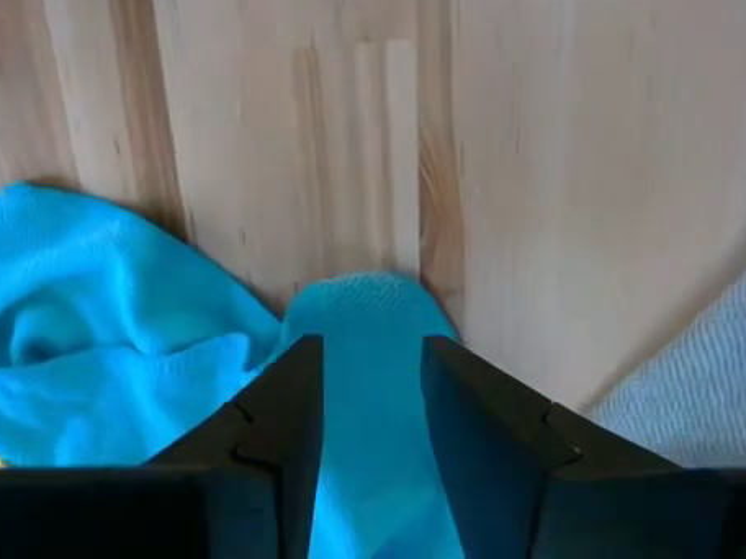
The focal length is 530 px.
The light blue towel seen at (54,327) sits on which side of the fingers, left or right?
left
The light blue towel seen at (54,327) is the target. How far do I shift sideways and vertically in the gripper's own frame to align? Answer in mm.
127 mm to the left and 43 mm down
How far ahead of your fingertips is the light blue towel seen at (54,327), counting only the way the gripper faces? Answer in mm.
about 103 mm
